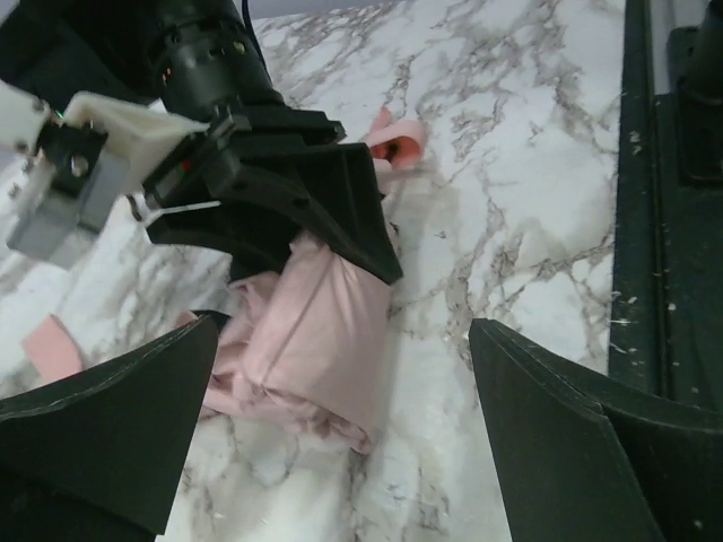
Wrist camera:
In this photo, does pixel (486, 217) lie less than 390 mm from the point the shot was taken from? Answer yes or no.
yes
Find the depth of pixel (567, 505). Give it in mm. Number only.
82
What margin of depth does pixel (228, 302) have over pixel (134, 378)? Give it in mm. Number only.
226
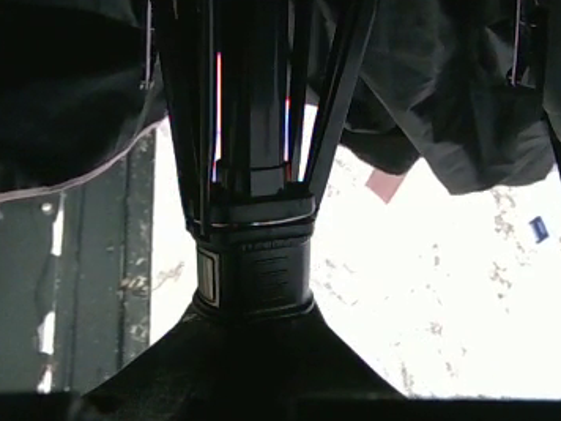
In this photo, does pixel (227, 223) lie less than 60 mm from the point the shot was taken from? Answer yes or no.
no
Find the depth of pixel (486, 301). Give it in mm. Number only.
665
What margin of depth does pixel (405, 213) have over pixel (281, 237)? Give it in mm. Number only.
592
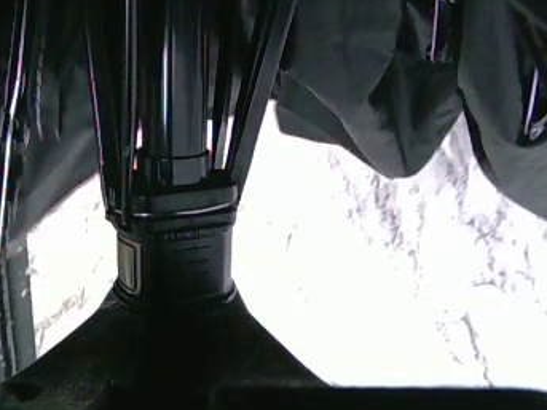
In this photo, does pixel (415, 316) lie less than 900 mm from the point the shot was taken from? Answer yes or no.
yes
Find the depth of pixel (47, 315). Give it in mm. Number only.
446
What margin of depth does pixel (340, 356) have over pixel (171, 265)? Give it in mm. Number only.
338
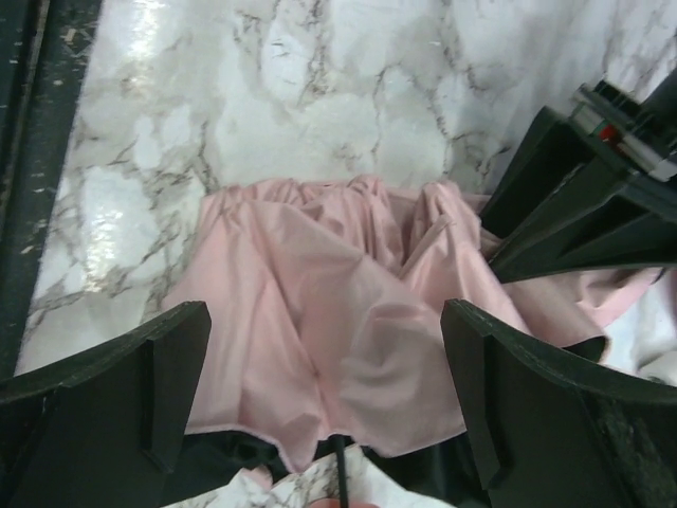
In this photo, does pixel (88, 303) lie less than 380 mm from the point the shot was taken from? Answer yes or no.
yes
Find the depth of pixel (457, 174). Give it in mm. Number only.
267
